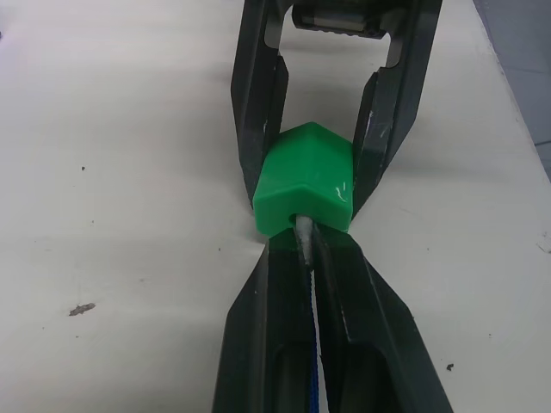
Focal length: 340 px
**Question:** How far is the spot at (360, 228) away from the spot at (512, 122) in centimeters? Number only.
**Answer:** 9.8

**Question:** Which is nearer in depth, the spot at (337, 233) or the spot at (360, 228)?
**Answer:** spot at (337, 233)

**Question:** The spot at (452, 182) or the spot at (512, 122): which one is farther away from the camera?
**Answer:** spot at (512, 122)

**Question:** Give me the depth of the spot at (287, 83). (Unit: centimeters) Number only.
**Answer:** 11.4

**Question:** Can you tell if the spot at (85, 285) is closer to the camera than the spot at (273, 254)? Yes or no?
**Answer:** no

